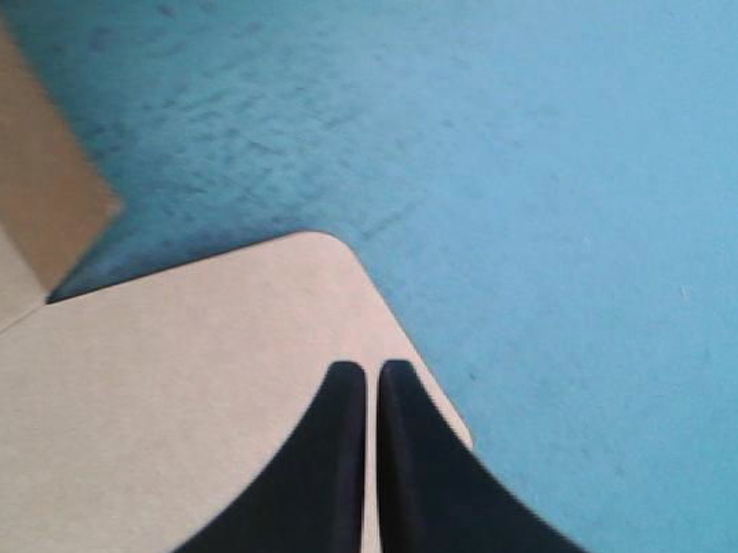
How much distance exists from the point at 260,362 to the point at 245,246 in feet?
0.150

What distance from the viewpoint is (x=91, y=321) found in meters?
0.247

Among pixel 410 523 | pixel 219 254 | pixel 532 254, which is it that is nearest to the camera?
pixel 410 523

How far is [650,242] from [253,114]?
0.187 m

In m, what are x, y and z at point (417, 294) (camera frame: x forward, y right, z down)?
(0.283, 0.020, 0.007)

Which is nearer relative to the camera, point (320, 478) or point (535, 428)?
point (320, 478)

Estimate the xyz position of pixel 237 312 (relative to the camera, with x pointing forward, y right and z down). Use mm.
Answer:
(261, -51, 14)

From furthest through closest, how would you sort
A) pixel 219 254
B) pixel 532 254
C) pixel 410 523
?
1. pixel 532 254
2. pixel 219 254
3. pixel 410 523

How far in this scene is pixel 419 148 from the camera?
10.85 inches

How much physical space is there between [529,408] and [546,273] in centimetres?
5.9

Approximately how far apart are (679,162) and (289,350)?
19.6 centimetres

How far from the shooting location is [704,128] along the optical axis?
31.4cm

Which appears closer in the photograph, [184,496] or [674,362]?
[184,496]

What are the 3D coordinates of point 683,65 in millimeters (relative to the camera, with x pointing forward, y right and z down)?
(307, 143, -96)

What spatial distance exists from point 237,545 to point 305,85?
0.215 metres

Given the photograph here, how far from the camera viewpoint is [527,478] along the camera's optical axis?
30.7cm

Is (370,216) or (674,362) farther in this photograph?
(674,362)

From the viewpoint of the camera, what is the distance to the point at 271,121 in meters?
0.257

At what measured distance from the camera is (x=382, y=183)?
273mm

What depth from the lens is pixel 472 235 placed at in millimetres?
287

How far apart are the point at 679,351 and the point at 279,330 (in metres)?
0.188

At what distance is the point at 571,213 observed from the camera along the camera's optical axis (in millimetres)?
299

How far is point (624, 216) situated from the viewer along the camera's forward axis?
30.7 centimetres
